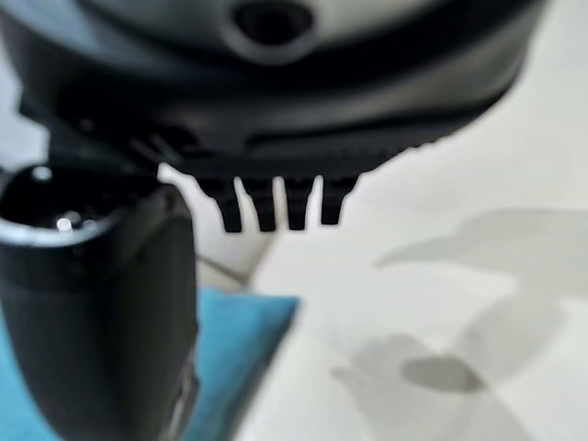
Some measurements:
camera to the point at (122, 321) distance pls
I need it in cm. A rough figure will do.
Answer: 6 cm
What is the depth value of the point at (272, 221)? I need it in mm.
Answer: 135 mm
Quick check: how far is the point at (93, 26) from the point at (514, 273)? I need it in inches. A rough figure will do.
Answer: 10 in
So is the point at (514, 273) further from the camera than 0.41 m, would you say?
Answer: no
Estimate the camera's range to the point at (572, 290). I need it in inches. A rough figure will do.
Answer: 7 in
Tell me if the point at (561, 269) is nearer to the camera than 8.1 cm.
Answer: no
